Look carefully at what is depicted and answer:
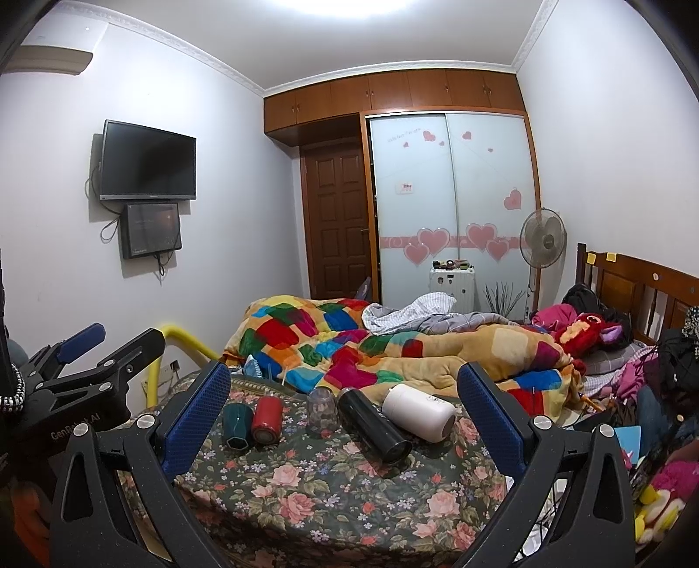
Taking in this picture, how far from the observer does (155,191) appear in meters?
1.207

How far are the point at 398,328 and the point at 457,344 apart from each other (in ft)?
0.997

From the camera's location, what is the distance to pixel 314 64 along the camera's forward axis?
185.9cm

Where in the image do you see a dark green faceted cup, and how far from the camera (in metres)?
(236, 424), 0.471 metres

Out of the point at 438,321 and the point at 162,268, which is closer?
the point at 438,321

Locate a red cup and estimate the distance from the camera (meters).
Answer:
(268, 415), 0.504 meters

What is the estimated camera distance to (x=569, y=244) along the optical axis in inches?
55.70

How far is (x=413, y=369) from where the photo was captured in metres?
0.854

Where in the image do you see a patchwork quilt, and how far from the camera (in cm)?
(350, 345), 105.3 cm

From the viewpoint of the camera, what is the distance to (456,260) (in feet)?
6.771

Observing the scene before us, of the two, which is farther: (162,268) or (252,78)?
(252,78)

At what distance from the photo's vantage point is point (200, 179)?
164.4cm

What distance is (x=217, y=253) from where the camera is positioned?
1895 mm

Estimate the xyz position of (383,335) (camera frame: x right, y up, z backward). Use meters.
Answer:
(0.178, -0.194, -1.104)

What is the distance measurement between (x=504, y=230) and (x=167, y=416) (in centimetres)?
249.3

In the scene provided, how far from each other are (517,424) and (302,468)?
469 mm

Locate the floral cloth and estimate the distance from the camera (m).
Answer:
(332, 490), 0.366 m

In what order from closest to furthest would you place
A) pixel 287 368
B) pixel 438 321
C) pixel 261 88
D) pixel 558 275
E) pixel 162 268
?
1. pixel 287 368
2. pixel 438 321
3. pixel 162 268
4. pixel 558 275
5. pixel 261 88

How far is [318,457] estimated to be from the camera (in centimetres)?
44.3

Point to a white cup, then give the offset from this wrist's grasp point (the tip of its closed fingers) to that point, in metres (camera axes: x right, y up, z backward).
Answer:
(418,411), offset (0.143, -0.188, -0.318)

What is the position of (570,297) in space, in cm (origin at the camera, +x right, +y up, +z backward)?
(127.1, -4.6, -108.7)

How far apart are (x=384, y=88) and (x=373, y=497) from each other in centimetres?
276.7

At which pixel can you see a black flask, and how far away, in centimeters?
(374,425), 44.7 centimeters
